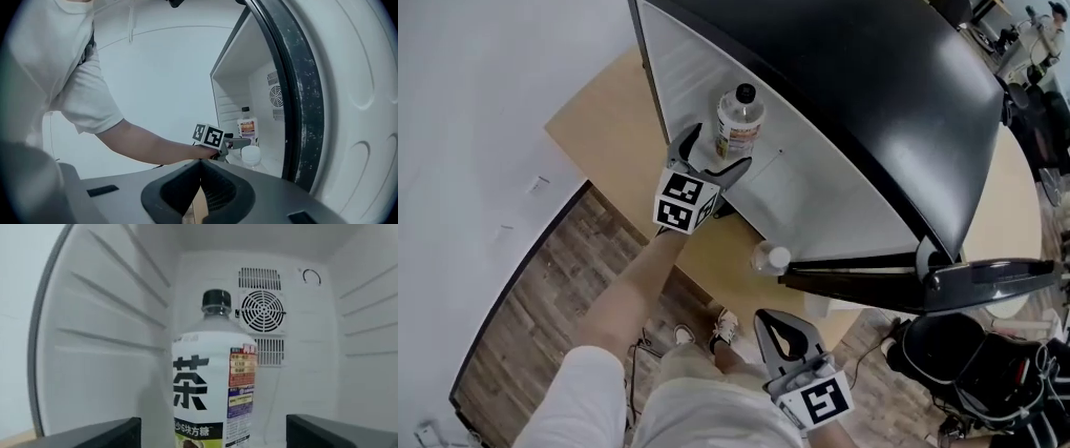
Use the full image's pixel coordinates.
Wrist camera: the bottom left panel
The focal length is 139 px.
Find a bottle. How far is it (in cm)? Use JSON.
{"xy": [207, 414], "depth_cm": 9.9}
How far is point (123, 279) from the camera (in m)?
0.123
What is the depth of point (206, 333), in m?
0.103
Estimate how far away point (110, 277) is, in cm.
10.6
